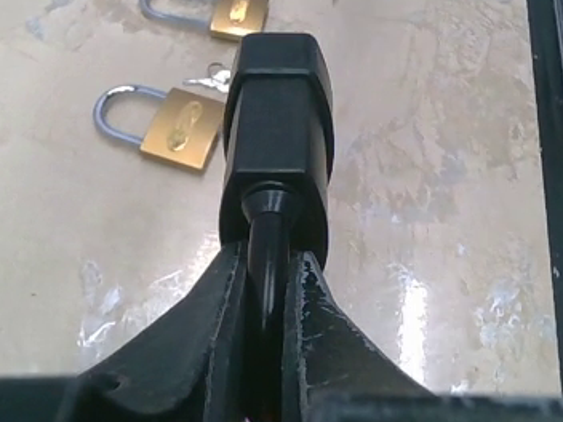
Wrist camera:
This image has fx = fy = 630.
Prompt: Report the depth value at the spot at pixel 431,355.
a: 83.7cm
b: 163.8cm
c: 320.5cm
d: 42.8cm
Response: d

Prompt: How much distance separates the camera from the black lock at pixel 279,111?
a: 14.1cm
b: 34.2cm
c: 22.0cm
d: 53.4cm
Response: a

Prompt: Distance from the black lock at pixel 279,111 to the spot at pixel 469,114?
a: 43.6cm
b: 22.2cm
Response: a

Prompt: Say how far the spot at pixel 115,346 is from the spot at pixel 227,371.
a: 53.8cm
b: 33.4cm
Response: b

